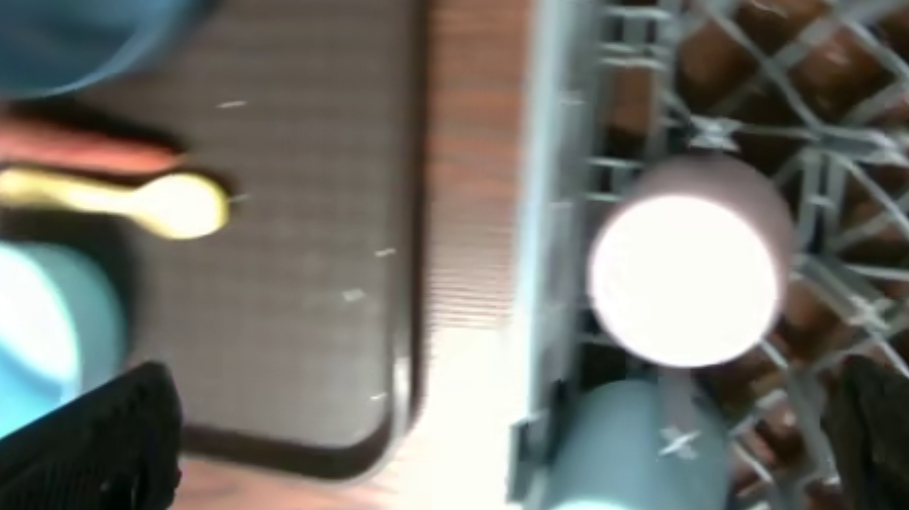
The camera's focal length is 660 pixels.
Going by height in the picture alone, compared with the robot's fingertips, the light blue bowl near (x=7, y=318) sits higher.
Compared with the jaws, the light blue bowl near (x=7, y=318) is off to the left.
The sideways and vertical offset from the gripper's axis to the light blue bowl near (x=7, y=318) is 29.8 centimetres to the left and 17.5 centimetres down.
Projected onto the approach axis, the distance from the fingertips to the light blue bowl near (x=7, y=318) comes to 25.2 centimetres.
